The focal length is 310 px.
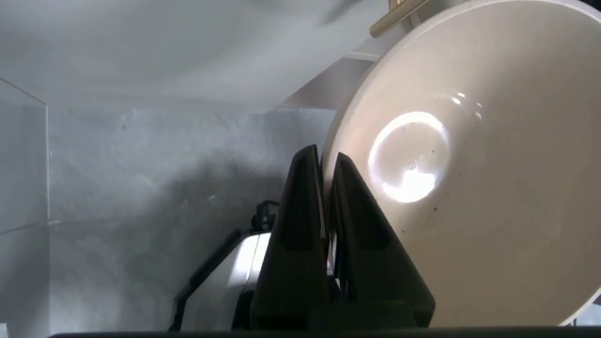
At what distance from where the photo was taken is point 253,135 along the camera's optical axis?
73.3 centimetres

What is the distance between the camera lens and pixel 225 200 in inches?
28.75

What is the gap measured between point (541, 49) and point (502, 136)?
45 millimetres

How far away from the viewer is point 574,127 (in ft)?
0.450

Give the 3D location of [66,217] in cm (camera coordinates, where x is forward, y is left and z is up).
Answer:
(61.1, 47.6, -9.1)

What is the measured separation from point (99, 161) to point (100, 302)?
309 mm

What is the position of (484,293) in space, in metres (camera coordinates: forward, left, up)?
(0.151, -0.092, -0.061)

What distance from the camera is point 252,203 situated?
0.755 metres

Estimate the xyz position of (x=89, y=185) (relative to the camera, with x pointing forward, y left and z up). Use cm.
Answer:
(62.1, 43.4, -2.7)

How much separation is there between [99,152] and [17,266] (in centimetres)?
23.9

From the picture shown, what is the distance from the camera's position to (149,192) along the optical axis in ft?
2.184

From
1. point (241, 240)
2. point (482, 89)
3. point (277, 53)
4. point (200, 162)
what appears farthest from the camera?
point (200, 162)

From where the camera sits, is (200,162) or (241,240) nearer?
(241,240)

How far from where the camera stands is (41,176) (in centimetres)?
57.3

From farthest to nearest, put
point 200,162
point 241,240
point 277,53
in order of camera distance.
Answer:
1. point 200,162
2. point 241,240
3. point 277,53

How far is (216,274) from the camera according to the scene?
1.669ft

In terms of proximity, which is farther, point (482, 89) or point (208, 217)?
point (208, 217)

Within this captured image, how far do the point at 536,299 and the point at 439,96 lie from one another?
107 mm

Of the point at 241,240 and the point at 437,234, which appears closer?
the point at 437,234

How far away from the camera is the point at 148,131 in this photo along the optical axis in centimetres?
65.1

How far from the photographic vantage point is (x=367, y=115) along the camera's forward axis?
5.55 inches

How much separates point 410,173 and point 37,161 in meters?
0.663
